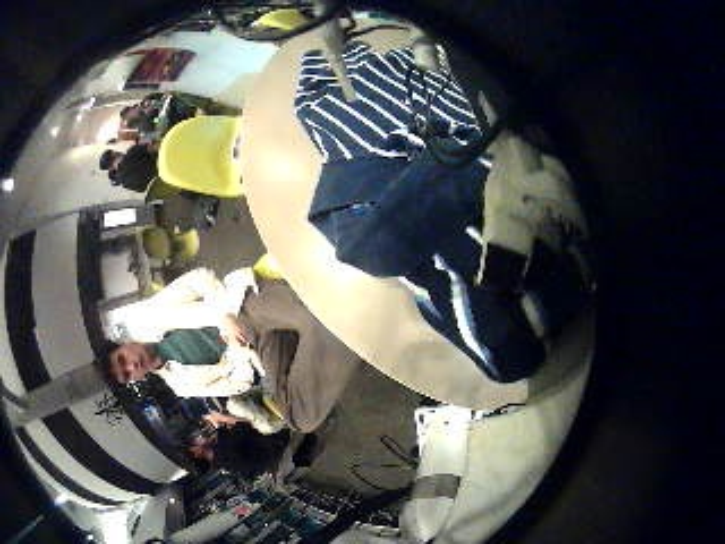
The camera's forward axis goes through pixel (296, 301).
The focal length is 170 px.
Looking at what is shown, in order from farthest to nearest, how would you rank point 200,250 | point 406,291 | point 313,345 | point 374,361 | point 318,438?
point 200,250 > point 318,438 > point 313,345 > point 374,361 > point 406,291

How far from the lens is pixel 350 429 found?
51.90 inches

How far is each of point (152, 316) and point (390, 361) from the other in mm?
803

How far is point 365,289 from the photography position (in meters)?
0.211

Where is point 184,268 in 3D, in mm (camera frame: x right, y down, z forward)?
(-2074, -621, 2807)

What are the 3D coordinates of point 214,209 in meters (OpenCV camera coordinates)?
(-0.987, -1.122, 1.787)

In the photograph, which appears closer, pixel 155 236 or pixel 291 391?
pixel 291 391

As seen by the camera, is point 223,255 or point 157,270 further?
point 157,270

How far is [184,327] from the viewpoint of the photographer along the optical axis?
0.632 metres

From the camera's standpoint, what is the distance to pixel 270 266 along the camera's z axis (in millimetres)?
727

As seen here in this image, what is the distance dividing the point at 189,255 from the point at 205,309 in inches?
85.25

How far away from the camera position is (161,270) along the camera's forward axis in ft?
8.423

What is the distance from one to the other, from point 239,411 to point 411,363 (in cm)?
119.7

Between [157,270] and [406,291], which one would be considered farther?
[157,270]

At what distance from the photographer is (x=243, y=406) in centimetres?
103.4

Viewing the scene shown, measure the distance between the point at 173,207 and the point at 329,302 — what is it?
424.5 centimetres

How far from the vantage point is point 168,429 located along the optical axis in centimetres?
410.7

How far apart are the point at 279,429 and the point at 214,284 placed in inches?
42.44

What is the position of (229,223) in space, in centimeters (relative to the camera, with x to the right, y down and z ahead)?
(-70.5, -84.8, 166.3)

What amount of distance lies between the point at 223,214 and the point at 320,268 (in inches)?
76.31

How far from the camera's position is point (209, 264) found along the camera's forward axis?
2186 mm

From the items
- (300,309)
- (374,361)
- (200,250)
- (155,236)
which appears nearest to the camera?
(374,361)

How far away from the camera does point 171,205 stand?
293.7 centimetres
